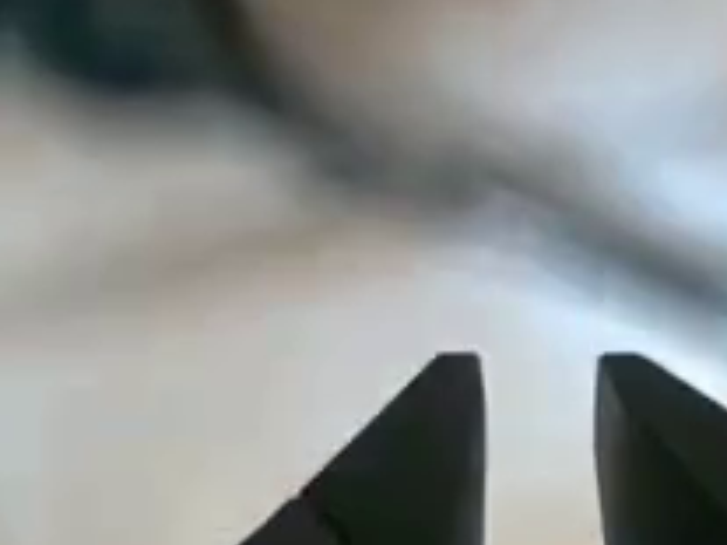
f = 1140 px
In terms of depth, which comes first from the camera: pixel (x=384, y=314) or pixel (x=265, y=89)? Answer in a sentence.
That would be pixel (x=265, y=89).
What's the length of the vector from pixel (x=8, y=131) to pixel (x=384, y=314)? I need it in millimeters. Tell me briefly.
roughly 50 millimeters
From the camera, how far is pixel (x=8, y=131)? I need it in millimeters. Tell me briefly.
Maybe 111 millimeters.
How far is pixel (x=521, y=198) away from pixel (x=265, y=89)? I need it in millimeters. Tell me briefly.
Estimated: 33 millimeters.
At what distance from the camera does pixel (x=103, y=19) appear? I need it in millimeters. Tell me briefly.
About 103 millimeters from the camera.
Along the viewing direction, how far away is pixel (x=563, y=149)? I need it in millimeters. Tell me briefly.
121 millimeters from the camera.
